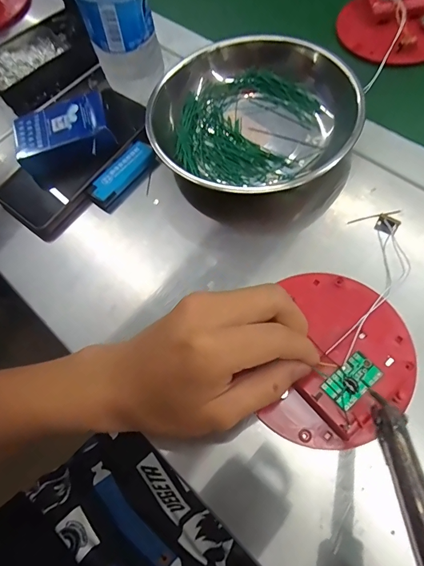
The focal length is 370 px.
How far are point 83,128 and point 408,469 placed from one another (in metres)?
0.355

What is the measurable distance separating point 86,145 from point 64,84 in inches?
5.55

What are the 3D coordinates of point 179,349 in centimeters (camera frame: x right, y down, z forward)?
(-1.7, 3.5, 19.2)

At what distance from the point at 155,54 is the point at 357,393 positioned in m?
0.359

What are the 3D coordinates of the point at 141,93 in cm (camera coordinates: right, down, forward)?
(-7.6, -20.3, 39.6)

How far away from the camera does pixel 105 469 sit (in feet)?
1.191

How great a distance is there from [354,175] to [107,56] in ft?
0.848

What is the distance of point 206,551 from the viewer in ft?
1.163

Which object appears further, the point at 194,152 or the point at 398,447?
the point at 194,152

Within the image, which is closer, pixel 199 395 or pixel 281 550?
pixel 199 395

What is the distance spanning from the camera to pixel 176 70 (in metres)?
0.361

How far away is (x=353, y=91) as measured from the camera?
31.9cm

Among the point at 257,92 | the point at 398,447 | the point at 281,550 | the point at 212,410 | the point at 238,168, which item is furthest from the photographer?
the point at 281,550

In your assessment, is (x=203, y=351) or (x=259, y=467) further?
(x=259, y=467)

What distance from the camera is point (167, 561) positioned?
0.341 meters

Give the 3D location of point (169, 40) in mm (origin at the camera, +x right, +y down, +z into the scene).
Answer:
(-50, -287, 437)

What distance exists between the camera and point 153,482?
341 millimetres

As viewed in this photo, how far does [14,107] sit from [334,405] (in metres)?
0.442

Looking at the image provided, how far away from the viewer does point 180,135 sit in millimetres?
356

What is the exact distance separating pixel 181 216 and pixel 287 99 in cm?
16.6

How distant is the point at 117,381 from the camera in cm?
21.1

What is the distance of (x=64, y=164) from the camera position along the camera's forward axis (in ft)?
1.155

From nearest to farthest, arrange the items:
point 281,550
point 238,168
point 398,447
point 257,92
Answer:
point 398,447
point 238,168
point 257,92
point 281,550
